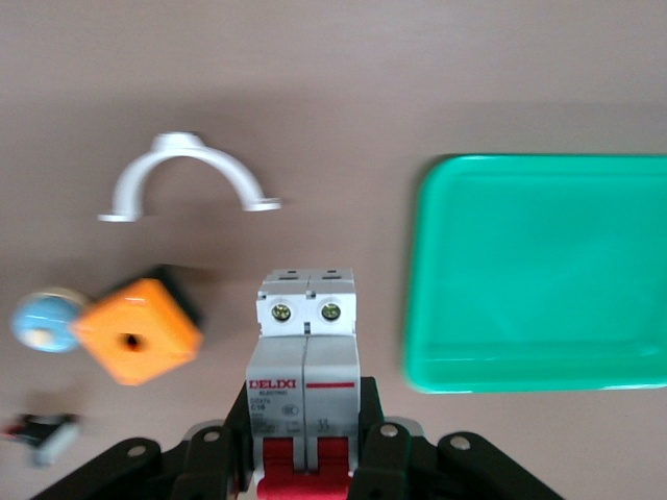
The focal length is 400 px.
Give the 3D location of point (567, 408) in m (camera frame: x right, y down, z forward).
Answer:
(0.291, 0.198, 0.503)

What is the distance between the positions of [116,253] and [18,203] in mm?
94

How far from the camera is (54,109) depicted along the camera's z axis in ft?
1.106

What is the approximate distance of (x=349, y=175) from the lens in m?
0.371

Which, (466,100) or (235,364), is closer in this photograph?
(466,100)

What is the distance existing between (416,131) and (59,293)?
0.379 m

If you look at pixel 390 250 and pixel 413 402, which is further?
pixel 413 402

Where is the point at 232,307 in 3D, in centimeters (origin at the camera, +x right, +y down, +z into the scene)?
(-10.8, 5.9, 42.2)

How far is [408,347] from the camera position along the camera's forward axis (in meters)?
0.438

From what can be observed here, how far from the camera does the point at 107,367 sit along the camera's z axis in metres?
0.447

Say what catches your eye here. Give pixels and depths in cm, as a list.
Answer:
- circuit breaker (304, 349): 14.4 cm

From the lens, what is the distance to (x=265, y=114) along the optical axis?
0.346 meters

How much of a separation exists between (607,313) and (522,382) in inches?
4.80

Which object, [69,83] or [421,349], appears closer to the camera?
[69,83]

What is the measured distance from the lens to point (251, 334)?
0.437m

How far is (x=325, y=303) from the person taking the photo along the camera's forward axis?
0.493 feet

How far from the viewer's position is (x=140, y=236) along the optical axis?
0.386 m

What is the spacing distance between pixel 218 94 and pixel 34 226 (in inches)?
8.63
